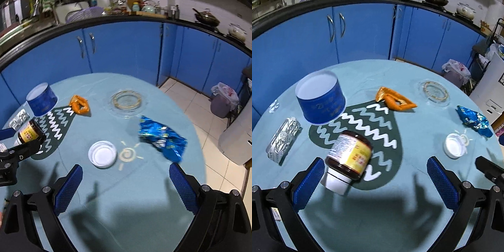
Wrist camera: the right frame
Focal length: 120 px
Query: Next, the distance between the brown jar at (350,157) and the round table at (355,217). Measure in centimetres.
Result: Somewhere around 8.0 cm.
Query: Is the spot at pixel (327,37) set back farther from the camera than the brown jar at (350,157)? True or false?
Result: true
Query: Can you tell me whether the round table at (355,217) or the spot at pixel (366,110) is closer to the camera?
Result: It's the round table at (355,217).
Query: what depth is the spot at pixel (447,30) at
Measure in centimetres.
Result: Looks like 84.7 cm.
